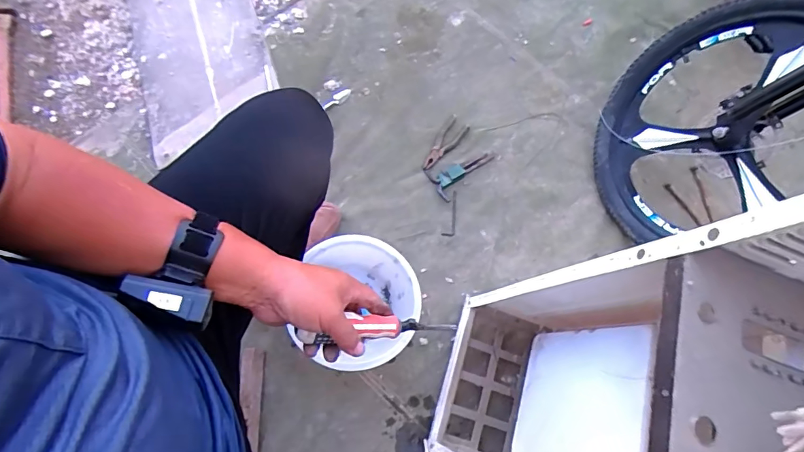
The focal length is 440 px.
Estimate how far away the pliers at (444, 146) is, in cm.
106.4
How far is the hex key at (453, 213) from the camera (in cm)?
101.1
